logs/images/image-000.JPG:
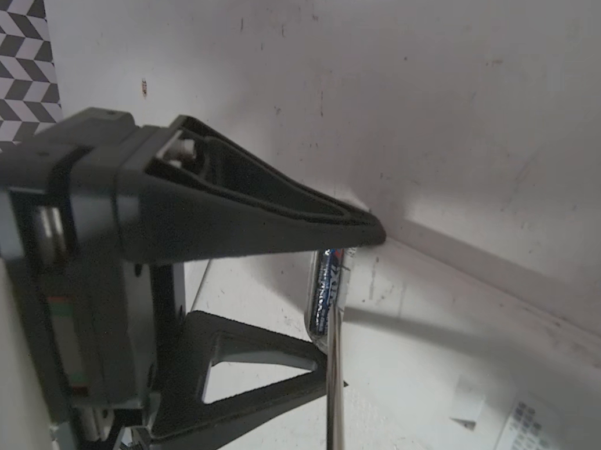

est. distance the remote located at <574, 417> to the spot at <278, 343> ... 11 centimeters
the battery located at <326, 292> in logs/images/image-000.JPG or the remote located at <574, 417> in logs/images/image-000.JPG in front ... The remote
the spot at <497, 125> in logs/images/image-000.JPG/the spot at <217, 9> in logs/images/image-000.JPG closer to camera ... The spot at <497, 125> in logs/images/image-000.JPG
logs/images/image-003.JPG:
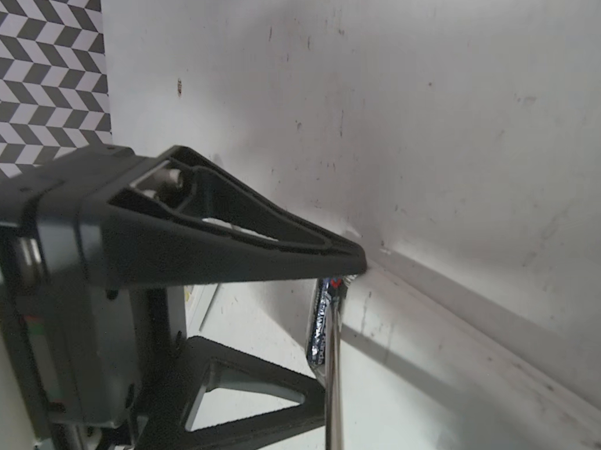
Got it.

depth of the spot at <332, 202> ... 15 centimeters
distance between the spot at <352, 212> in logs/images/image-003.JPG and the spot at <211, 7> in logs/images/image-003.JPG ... 17 centimeters
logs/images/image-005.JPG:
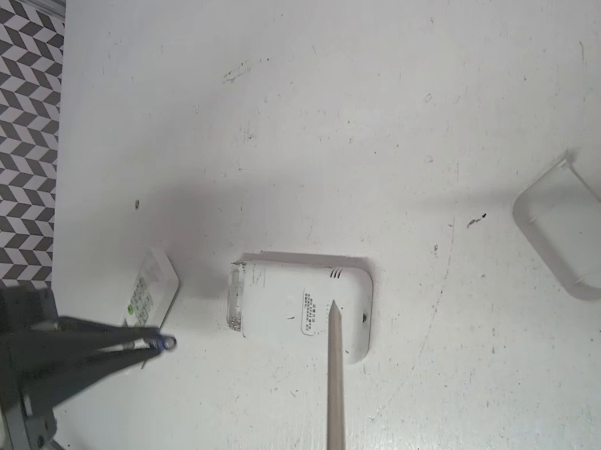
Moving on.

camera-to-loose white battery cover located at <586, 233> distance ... 15 centimeters
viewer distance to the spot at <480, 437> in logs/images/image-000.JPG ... 12 centimeters
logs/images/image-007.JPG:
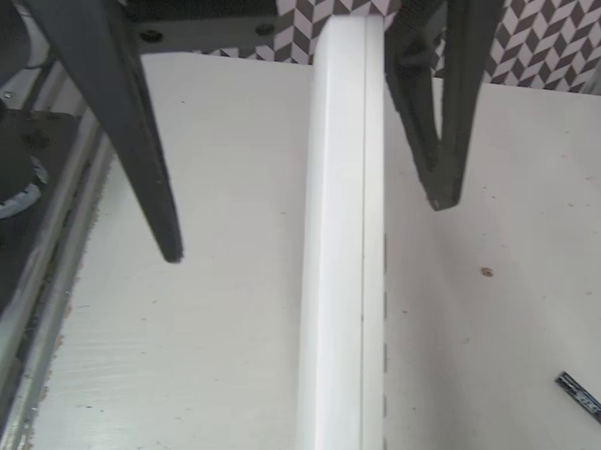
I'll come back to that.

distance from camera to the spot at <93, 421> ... 22 centimeters
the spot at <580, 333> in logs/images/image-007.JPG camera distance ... 29 centimeters
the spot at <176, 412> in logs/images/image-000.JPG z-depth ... 13 centimeters
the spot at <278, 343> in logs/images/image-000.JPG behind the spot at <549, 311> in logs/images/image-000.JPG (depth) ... 7 centimeters
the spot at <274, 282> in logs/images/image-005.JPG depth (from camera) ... 27 centimeters
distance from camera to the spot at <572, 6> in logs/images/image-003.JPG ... 8 centimeters
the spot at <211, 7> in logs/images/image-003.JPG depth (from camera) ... 25 centimeters
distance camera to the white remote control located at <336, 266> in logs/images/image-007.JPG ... 8 centimeters
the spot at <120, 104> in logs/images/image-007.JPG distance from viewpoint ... 10 centimeters
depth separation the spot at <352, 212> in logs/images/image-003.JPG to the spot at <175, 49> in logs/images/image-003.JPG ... 17 centimeters
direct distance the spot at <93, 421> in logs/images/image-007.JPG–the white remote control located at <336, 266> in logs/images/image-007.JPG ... 22 centimeters
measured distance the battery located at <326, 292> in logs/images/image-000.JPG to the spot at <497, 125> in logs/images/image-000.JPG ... 9 centimeters
